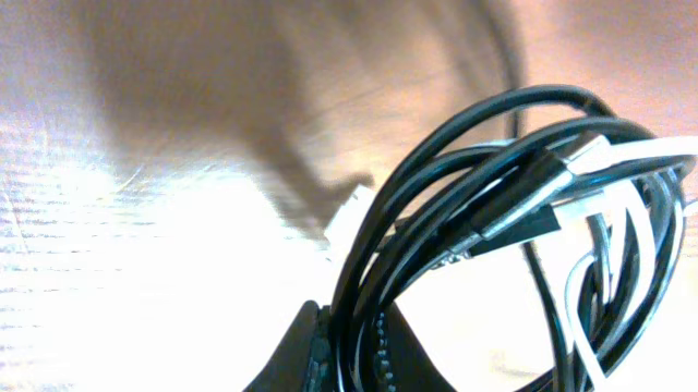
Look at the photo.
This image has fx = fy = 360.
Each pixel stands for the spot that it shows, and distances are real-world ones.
A straight line from the spot at (134, 327) to the spot at (232, 23) would be 4.6 inches long.
The spot at (134, 259) has a depth from the camera of 5.0 inches.
Between the spot at (128, 344) and the spot at (134, 259), the distance is 1.4 inches.
Between the spot at (255, 258) and the spot at (324, 155), the distance is 2.0 inches.
The depth of the spot at (324, 155) is 5.7 inches.
The distance from the camera to the spot at (255, 258) comes out to 5.8 inches.
From the look of it, the spot at (134, 327) is 5.3 inches from the camera.
